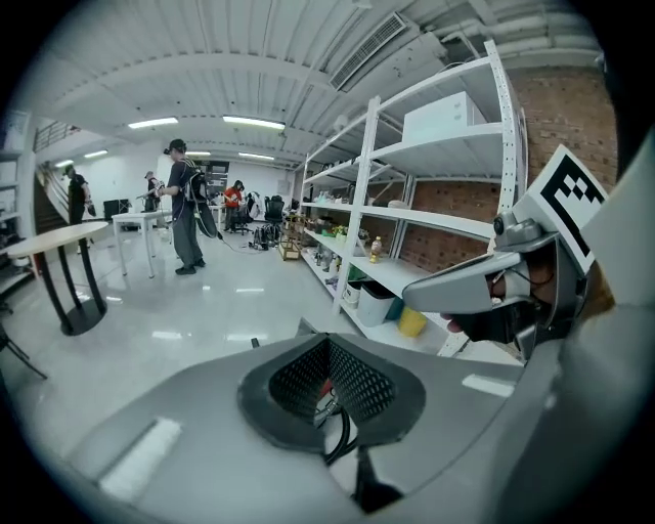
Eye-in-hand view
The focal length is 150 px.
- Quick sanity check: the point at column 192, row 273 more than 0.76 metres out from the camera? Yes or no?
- yes
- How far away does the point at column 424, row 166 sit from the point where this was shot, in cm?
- Looks like 93.2 centimetres.
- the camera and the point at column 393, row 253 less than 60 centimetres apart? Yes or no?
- no
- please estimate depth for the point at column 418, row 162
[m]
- Roughly 0.895 metres.
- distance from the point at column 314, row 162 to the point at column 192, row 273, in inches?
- Somewhere around 107.3 inches.
